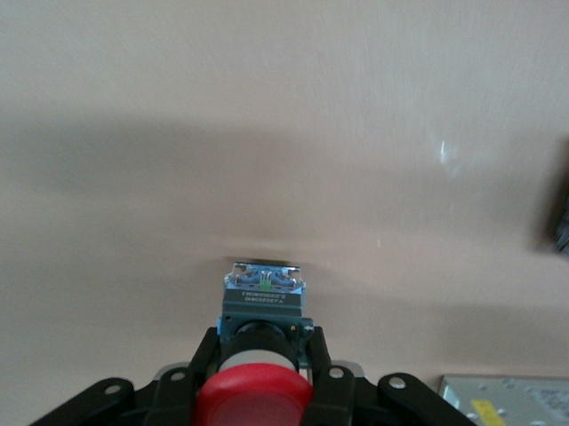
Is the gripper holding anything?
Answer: Not that can be seen
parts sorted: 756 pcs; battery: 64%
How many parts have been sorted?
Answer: 756 pcs
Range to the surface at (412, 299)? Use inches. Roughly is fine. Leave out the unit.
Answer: 7
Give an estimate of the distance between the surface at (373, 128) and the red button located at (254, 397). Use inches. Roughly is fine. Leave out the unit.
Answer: 5
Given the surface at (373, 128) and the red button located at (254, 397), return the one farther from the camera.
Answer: surface at (373, 128)
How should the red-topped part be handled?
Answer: Avoid pressing the red top by accident, and hold it by its dark body instead.
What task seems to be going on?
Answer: Unclear; possibly handling electrical parts
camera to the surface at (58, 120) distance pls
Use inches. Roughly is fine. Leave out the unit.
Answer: 6
